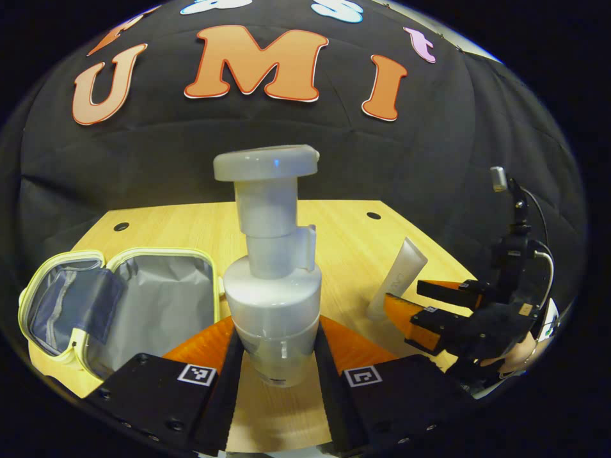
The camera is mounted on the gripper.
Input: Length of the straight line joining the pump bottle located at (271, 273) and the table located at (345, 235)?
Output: ~20.2 in
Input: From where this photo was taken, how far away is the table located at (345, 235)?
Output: ~23.0 in
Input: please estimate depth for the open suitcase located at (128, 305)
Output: ~9.5 in
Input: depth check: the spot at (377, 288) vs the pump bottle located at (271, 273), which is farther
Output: the spot at (377, 288)
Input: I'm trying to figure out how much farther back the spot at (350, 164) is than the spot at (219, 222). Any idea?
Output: ~4.7 in
